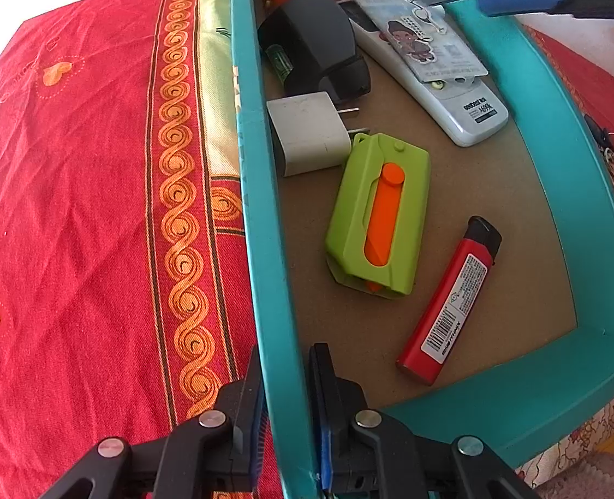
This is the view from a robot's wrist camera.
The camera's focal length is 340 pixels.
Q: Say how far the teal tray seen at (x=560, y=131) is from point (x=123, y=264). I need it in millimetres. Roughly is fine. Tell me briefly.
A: Approximately 237 millimetres.
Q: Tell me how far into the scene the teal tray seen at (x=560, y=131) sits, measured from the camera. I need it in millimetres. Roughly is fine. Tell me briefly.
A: It's about 143 millimetres away.
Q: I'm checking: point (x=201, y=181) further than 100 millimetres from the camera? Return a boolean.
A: True
